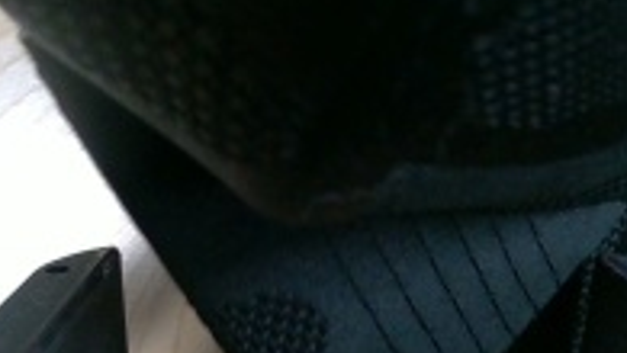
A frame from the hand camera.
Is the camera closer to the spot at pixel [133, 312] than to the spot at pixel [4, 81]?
Yep
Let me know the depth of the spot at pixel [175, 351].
Maybe 16.7 cm.
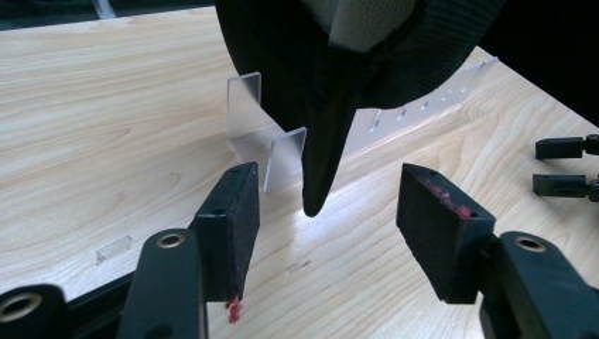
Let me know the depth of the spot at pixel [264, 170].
Maybe 26.4 cm.
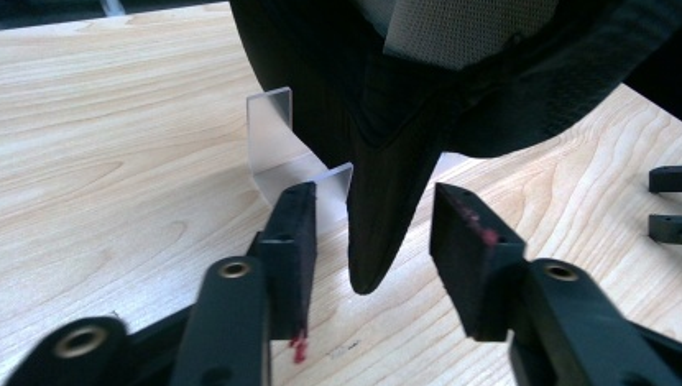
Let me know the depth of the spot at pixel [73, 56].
Maybe 28.3 cm.
